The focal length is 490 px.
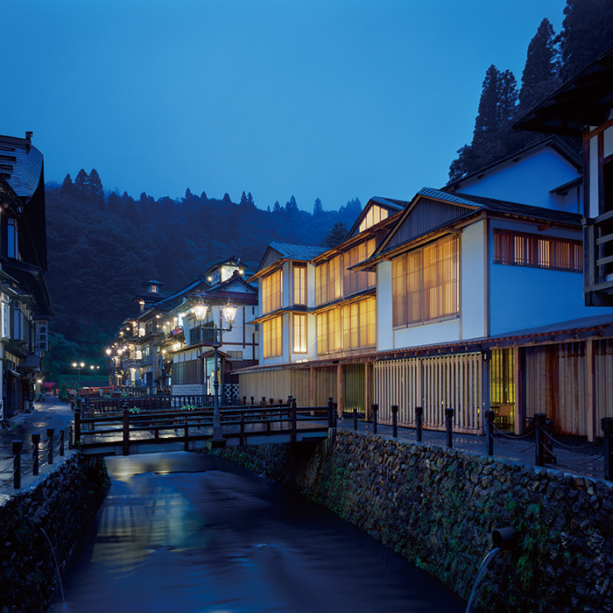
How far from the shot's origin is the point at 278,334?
36969mm

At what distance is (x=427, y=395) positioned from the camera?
18656 millimetres

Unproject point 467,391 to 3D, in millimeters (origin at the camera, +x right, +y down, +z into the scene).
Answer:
(5488, 2916, 16812)

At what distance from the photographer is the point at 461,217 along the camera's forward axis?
18.2 meters

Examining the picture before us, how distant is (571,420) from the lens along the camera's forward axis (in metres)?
15.6

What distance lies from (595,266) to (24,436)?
69.4 feet

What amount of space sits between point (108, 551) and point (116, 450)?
3067 mm

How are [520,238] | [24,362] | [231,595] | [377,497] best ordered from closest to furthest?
[231,595] < [377,497] < [520,238] < [24,362]

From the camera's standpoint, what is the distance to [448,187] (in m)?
23.8

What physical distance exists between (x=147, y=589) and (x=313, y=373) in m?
17.6

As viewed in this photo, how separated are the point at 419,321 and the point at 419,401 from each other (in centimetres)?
378

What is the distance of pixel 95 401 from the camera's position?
31969 millimetres

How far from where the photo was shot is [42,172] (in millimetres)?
34500

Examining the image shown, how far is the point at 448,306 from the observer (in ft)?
64.4

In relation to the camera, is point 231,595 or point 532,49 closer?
point 231,595

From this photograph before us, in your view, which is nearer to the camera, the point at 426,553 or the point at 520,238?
the point at 426,553

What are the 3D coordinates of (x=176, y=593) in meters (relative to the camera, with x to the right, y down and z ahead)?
(-3.10, 6.84, 11.73)

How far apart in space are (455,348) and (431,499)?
18.9 ft

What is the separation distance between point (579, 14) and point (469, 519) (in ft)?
167

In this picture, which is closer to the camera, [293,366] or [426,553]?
[426,553]

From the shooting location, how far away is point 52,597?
35.5 ft

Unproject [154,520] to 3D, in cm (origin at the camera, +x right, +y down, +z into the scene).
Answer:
(-552, 778, 1788)

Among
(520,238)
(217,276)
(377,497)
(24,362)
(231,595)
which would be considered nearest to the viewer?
(231,595)
